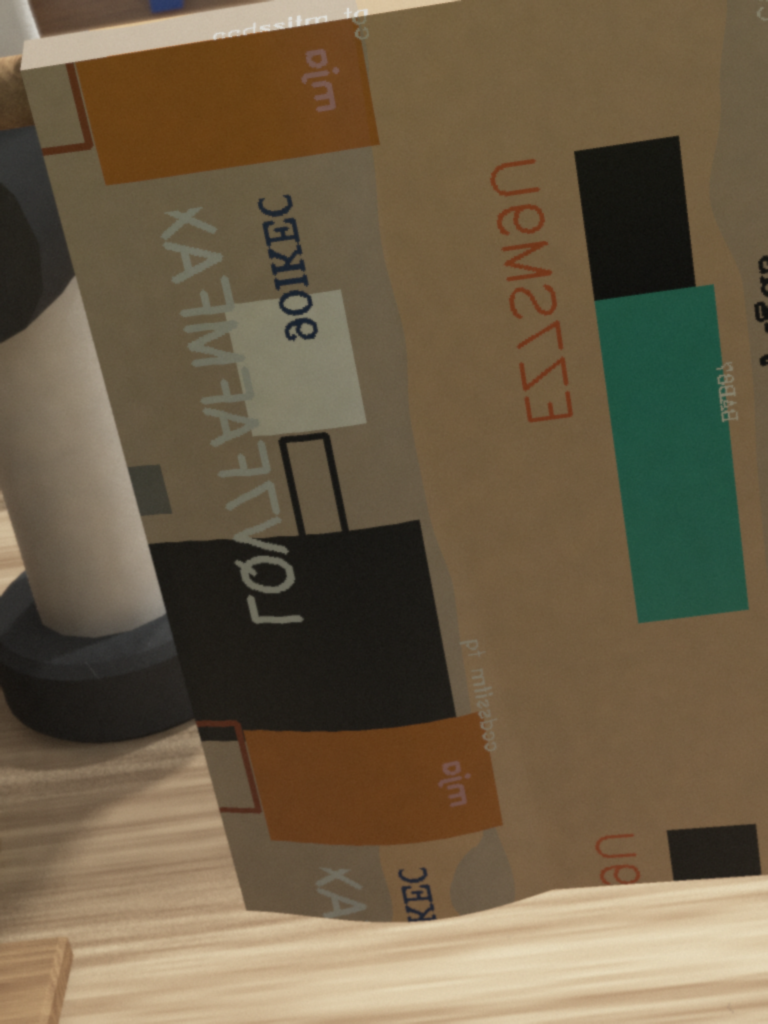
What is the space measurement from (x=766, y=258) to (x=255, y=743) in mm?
169

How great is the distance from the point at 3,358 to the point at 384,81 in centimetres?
31.4

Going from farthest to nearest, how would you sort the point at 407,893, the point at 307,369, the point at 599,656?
1. the point at 407,893
2. the point at 599,656
3. the point at 307,369

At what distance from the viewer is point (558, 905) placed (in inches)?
26.19

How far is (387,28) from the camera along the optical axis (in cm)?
43.0

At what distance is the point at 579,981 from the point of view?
2.085 feet

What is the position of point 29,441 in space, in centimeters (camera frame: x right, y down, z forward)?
(-12.1, -2.4, 73.6)

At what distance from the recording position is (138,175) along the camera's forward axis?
17.60 inches

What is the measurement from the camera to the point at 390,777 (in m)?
0.515

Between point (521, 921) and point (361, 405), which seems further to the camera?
point (521, 921)

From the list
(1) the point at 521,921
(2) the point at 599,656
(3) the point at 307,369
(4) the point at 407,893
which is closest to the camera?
(3) the point at 307,369

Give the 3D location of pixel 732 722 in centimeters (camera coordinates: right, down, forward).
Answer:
(8.1, 4.9, 50.5)

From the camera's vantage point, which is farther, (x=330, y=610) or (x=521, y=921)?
(x=521, y=921)

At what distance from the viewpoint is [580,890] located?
2.196ft

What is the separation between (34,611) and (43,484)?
0.072 meters

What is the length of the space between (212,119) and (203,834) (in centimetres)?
34.2

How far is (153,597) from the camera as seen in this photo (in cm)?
77.6

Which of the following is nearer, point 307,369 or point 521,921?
point 307,369

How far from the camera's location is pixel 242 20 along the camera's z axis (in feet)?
1.428

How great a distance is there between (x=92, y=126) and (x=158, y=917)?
326 mm

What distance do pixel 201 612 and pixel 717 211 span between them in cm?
15.1

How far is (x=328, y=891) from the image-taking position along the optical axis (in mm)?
537

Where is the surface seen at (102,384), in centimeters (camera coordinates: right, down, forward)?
(-9.5, -4.3, 73.4)
